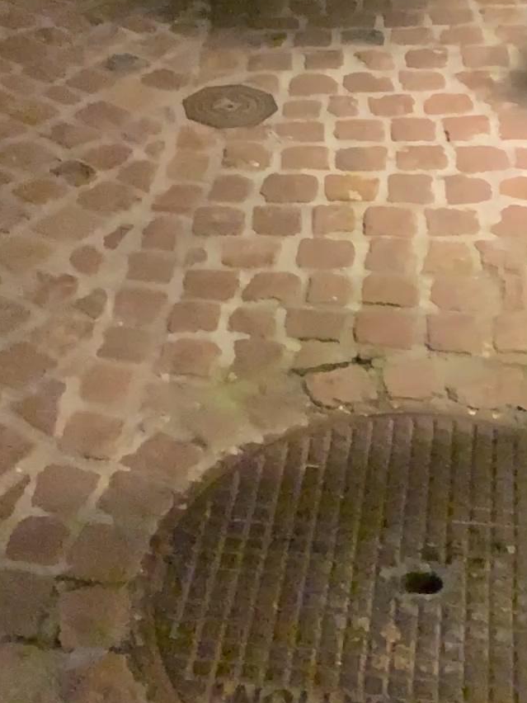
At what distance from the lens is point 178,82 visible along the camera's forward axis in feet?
9.19

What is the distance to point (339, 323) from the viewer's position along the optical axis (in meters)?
2.14

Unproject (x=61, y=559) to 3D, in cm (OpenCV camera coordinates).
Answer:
(-27, 27, 175)

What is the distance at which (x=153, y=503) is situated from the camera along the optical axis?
1.84m

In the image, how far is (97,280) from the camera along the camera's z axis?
223 centimetres

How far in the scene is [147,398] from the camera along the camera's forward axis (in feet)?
6.58

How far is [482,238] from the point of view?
2.33 m

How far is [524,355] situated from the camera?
207 centimetres

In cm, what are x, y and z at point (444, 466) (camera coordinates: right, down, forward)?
(26, 16, 188)

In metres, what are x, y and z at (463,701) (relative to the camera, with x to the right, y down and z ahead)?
(0.24, 0.41, 1.56)

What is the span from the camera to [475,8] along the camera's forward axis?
10.1ft

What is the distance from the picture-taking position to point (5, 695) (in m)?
1.58
